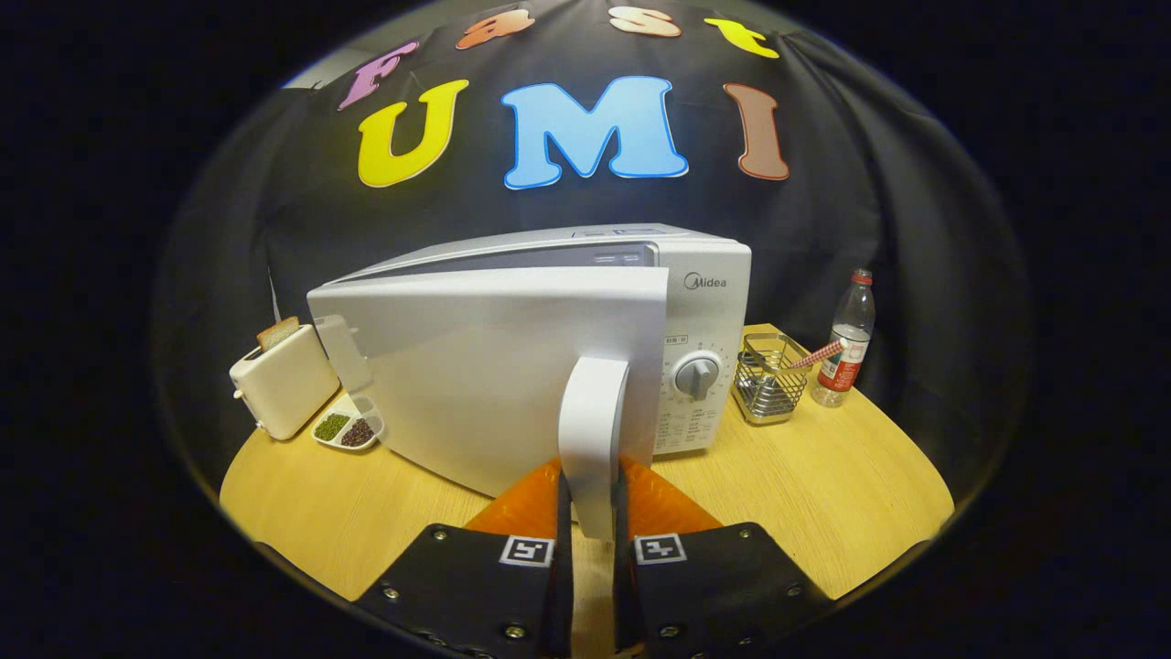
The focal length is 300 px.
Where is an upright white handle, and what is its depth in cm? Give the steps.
Pixel: (593, 429)
Edge pixels: (558, 445), (619, 450)
Apparent size = √((619 − 558)² + (450 − 445)²) = 61 px
Actual size ≈ 2.3 cm
Distance = focal length × actual size / apparent size = 300 × 2.3 / 61 = 11.3 cm
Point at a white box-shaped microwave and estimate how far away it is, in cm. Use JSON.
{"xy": [705, 301], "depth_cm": 20.2}
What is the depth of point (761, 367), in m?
0.30
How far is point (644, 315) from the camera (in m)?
0.11
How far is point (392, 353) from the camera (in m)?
0.16
